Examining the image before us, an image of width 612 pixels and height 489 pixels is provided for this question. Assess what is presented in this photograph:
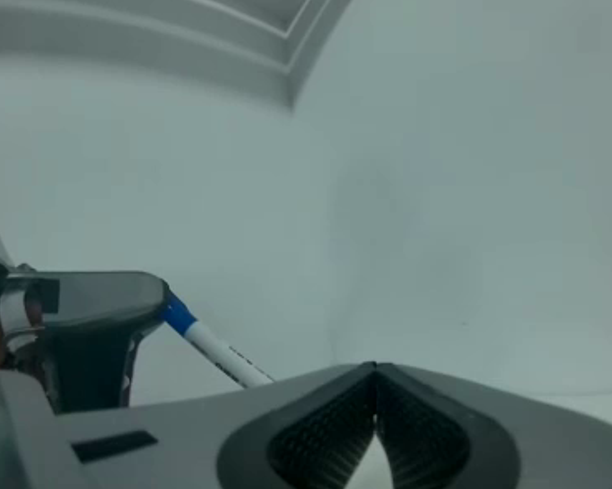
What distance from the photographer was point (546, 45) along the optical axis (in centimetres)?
23.0

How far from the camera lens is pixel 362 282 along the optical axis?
62.2 cm

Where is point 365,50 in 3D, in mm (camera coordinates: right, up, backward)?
(128, 514, -548)

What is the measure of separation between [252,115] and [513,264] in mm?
778

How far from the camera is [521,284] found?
12.79 inches

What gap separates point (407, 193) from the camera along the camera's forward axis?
1.627ft

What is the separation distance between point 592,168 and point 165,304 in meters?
0.548

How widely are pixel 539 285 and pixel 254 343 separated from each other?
0.638m

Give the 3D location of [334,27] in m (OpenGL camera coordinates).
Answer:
(0.046, 0.671, -0.632)

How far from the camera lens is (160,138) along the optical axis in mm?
555

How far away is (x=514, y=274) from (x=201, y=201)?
68.4cm

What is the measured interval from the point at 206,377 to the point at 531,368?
0.672m

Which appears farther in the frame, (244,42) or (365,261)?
(244,42)

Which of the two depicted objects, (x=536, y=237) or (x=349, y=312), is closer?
(x=536, y=237)

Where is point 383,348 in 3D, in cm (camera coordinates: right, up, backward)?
(18.6, -26.8, -58.6)

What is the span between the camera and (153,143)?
54.7 cm

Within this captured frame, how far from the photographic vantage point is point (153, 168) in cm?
54.4

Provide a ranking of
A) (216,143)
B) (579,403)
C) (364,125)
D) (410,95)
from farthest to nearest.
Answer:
(216,143) > (364,125) > (410,95) > (579,403)

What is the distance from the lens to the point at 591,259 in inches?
9.00

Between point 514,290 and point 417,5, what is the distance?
68.4cm

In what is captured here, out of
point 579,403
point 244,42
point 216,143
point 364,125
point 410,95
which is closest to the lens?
point 579,403

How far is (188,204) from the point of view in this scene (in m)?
0.586

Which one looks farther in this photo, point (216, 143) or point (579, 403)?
point (216, 143)
